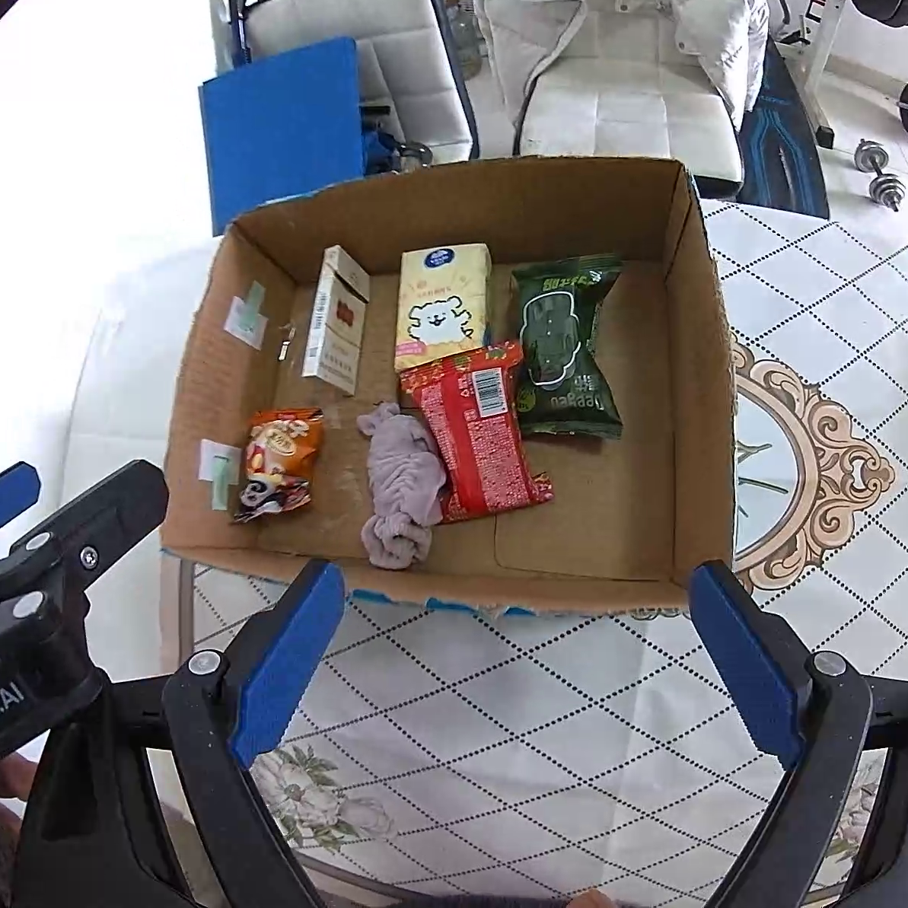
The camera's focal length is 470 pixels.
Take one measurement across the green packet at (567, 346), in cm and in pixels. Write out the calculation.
Actual size: about 12.0 cm
Edges: (566, 260), (569, 436)
Apparent size = sqrt((569 - 566)^2 + (436 - 260)^2) = 176 px
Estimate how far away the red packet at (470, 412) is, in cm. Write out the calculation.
Actual size: about 10.9 cm
Edges: (457, 353), (493, 514)
Apparent size = sqrt((493 - 457)^2 + (514 - 353)^2) = 165 px
Distance = focal length * actual size / apparent size = 470 * 10.9 / 165 = 31.0 cm
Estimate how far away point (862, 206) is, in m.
1.078
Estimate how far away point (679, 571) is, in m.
0.280
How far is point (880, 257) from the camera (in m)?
0.326
